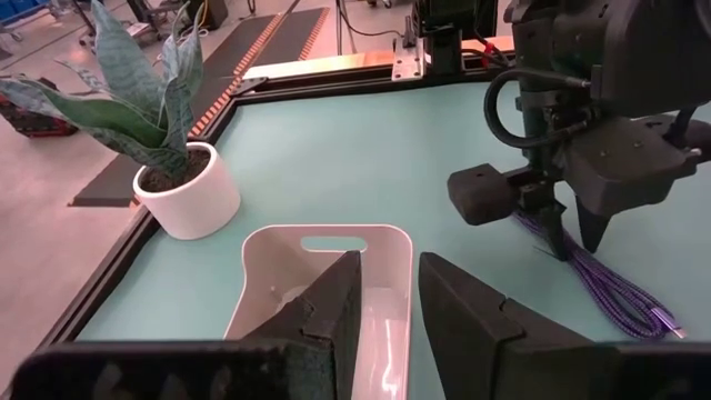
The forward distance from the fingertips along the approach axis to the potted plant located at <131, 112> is 26.1 cm.
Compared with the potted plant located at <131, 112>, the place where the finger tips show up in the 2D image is lower.
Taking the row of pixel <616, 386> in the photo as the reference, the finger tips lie above it.
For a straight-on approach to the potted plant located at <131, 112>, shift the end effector 23.4 cm left and 2.0 cm up.
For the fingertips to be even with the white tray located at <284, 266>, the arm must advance 20.7 cm.
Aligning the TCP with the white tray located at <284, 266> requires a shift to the left.
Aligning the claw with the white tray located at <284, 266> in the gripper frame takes 8.2 cm left and 11.9 cm down.
